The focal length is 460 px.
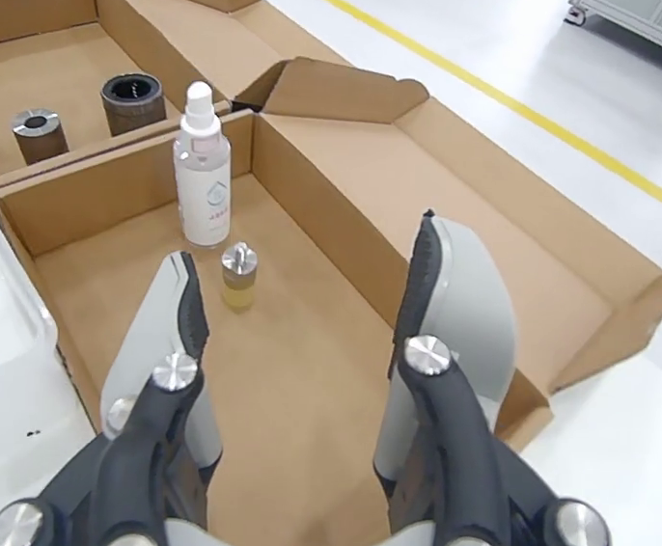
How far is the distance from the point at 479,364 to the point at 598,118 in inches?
88.71

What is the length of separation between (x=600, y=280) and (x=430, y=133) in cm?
24.3

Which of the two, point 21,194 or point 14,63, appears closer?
point 21,194

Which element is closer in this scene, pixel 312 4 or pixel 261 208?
pixel 261 208

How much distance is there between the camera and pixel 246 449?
11.97 inches

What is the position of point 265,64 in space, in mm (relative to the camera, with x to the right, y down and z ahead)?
(-82, -258, 558)

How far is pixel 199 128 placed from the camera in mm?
303

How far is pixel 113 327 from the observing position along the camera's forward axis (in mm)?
337

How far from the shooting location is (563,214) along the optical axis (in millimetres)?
474

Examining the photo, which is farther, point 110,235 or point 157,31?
point 157,31

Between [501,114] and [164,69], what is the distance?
162.2 centimetres

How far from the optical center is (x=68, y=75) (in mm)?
500

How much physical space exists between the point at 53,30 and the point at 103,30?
0.192 ft

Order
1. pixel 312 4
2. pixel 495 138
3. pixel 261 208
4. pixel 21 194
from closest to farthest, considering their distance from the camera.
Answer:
pixel 21 194 < pixel 261 208 < pixel 495 138 < pixel 312 4

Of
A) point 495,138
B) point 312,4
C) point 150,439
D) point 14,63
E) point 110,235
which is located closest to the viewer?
point 150,439

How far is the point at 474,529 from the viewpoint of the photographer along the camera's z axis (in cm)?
6.4

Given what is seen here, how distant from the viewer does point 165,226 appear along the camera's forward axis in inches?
15.73

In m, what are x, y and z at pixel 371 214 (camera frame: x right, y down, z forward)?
(0.030, -0.045, 0.356)

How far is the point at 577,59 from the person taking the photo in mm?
2286

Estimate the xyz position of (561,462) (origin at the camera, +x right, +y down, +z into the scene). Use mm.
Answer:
(166, 138, 334)

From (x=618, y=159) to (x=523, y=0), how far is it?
62.80 inches

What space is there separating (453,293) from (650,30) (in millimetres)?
3042

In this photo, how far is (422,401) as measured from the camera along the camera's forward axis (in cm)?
8.4
